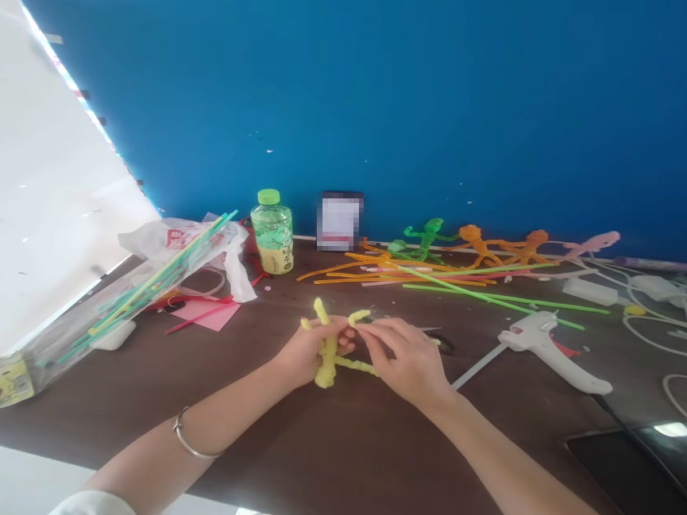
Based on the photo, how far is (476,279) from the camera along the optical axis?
509 mm

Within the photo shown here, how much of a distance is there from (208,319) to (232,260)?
0.433 ft

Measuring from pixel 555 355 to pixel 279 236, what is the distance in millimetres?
417

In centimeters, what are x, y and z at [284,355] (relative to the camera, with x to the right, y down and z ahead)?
(-6.9, 15.2, 29.6)

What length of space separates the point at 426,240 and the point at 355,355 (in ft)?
1.038

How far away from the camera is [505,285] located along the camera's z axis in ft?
1.671

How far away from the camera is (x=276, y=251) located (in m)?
0.407

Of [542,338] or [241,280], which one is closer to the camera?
[241,280]

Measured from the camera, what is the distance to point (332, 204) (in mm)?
472

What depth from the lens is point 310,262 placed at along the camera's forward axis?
50.7 centimetres

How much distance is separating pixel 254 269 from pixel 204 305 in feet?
0.407

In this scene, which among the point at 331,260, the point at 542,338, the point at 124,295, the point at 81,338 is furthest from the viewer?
the point at 331,260

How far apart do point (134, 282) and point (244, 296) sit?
0.659ft

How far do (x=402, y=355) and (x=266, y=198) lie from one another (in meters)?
0.290

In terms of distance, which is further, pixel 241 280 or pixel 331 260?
pixel 331 260

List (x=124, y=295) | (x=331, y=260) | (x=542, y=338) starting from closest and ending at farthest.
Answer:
(x=124, y=295)
(x=542, y=338)
(x=331, y=260)

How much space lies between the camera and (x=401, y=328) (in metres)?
0.299

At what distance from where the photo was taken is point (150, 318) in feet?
1.180

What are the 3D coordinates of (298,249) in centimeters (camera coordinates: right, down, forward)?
(-9.3, -2.2, 51.7)

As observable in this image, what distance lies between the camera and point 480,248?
53.4 centimetres

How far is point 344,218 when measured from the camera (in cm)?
47.1

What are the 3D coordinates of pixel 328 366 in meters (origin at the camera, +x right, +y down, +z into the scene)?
(-0.020, 0.172, 0.314)
